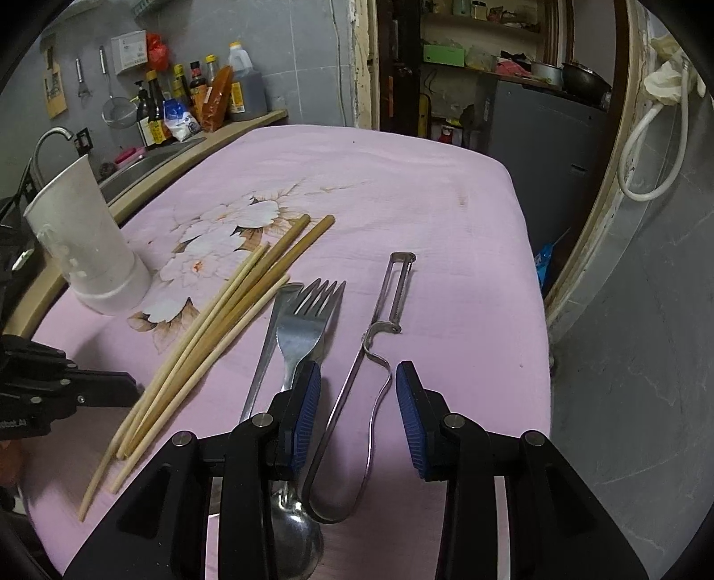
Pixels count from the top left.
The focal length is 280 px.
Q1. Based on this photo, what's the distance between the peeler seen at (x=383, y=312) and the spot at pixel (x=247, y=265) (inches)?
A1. Best guess: 4.4 inches.

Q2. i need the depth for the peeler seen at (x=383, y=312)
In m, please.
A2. Estimated at 0.162 metres.

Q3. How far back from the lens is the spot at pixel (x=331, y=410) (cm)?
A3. I'd estimate 12.6 centimetres.

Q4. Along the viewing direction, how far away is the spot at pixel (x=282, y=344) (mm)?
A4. I'd say 135 millimetres.

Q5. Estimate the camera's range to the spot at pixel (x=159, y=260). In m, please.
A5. Maybe 0.214 metres.

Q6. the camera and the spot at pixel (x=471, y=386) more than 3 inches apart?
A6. Yes.

